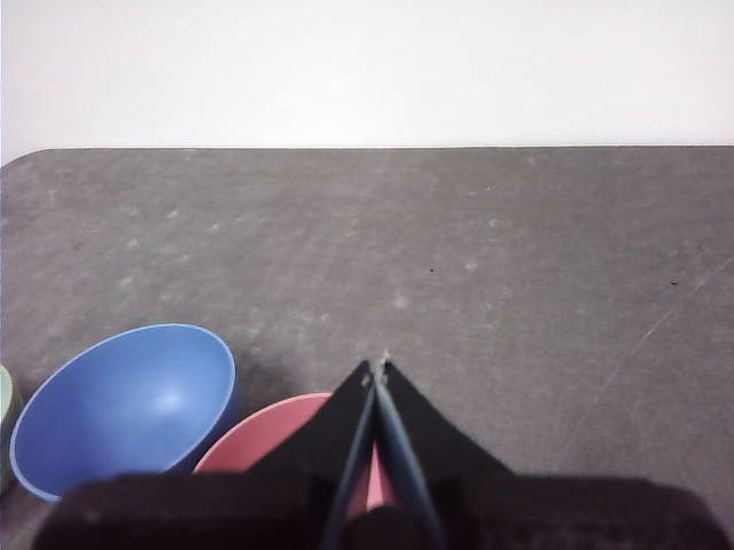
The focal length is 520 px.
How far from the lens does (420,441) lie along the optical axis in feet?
0.292

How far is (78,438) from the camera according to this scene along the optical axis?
15.16 inches

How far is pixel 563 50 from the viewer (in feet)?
2.180

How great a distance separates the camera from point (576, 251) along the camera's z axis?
21.38 inches

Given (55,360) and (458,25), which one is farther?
(458,25)

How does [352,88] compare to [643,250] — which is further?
[352,88]

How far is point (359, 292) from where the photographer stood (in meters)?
0.532

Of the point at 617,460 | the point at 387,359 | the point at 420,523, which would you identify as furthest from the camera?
the point at 387,359

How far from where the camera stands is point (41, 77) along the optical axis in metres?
0.859

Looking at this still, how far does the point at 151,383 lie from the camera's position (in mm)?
427

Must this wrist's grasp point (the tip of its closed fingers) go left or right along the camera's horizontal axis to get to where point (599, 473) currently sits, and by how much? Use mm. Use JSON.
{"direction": "right", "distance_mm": 152}

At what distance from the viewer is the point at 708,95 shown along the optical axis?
0.659 meters

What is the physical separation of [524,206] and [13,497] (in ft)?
1.860

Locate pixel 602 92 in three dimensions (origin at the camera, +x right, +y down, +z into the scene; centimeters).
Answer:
(29.8, -23.9, 68.5)

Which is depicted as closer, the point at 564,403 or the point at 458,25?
the point at 564,403

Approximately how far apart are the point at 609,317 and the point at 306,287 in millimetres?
295

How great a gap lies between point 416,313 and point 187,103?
1.874ft

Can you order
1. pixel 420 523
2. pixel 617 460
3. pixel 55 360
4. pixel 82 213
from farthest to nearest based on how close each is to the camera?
pixel 82 213
pixel 55 360
pixel 617 460
pixel 420 523

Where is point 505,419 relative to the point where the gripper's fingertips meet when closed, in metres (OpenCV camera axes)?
(0.098, 0.086, 0.261)

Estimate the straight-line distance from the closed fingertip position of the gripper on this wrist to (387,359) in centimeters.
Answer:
31.1

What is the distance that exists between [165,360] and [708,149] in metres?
0.696

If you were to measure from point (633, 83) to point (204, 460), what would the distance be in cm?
66.7

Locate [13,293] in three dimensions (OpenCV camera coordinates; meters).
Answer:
(-0.418, 0.024, 0.598)

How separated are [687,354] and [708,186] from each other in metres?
0.288

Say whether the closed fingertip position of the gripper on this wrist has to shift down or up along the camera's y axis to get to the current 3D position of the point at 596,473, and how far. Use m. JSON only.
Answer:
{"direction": "down", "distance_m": 0.111}

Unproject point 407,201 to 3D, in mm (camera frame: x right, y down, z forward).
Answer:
(41, -93, 665)

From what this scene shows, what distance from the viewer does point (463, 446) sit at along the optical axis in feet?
0.287
